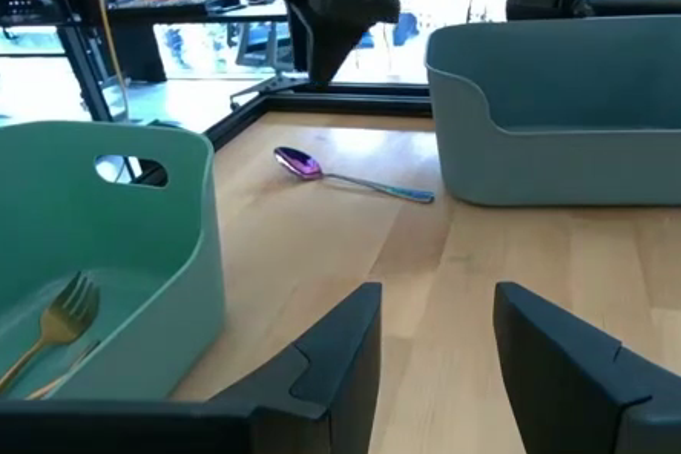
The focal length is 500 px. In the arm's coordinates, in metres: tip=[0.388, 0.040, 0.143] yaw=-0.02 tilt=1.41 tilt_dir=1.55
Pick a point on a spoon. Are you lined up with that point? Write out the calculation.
Spoon: at (305, 164)
Spot straight below the gripper: below the picture
Error right in the picture ≈ -0.102 m
Error up in the picture ≈ 0.378 m
Picture right, in the arm's axes = (cos(yaw), sin(yaw)) = (cos(-0.02), sin(-0.02)) = (1.000, -0.020)
Picture up, in the arm's axes = (-sin(yaw), cos(yaw)) = (0.020, 1.000)
Move = error right × picture right + error up × picture up = -0.102 × (1.000, -0.020) + 0.378 × (0.020, 1.000) = (-0.094, 0.380) m
New position = tip + move = (0.388, 0.040) + (-0.094, 0.380) = (0.294, 0.420) m
Length of the move = √((-0.094)² + 0.380²) = 0.391 m
Lined up (within 0.02 m)? 0.391 ≥ 0.02, so no
